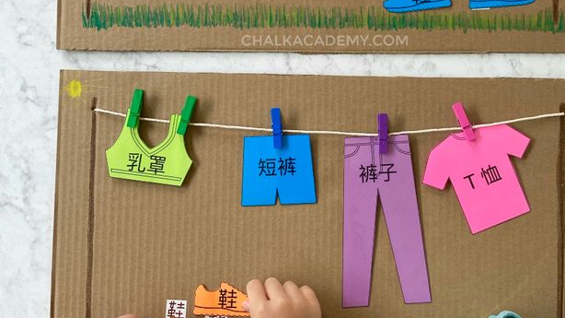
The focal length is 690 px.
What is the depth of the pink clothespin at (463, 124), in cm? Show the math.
Edge pixels: (458, 102), (469, 141)
Real size: about 4.6 cm
Size in the image = sqrt((469 - 458)^2 + (141 - 102)^2) = 41 px
Depth = focal length * real size / size in the image = 690 * 4.6 / 41 = 77.4 cm
